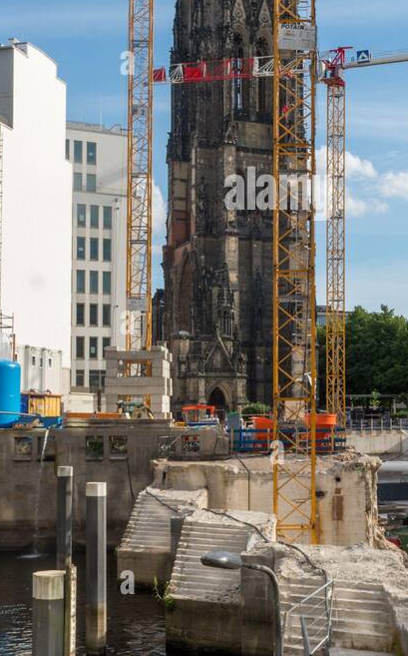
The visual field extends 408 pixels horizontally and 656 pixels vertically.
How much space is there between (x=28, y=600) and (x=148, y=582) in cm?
443

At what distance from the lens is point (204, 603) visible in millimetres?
32141

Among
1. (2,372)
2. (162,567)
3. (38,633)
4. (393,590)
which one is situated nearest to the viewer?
(38,633)

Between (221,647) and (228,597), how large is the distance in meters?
1.33

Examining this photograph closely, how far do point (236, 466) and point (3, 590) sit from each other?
429 inches

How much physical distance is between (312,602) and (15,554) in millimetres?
28431

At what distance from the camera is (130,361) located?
66.8m

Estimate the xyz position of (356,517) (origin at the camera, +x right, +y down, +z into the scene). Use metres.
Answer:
(6.30, 7.77, 45.94)

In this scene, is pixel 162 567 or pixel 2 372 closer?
pixel 162 567

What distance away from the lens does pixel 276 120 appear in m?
44.3

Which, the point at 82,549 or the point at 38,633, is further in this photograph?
the point at 82,549

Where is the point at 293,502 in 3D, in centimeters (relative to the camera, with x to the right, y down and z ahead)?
(370, 711, 4578)

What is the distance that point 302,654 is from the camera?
24.2 metres

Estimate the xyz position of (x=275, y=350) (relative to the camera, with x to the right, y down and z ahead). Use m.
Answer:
(2.84, 0.89, 43.74)

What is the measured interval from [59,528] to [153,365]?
92.7ft

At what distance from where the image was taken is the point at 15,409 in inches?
2373

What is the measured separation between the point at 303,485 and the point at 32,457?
1544 cm

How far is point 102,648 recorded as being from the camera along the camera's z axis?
32986 mm

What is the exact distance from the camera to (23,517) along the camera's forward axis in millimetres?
54388

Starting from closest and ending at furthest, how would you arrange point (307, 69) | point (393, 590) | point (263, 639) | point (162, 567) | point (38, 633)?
point (38, 633) < point (393, 590) < point (263, 639) < point (162, 567) < point (307, 69)

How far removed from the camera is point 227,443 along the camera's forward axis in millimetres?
55605

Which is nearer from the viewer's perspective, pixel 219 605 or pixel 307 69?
pixel 219 605

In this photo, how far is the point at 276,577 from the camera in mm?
28906
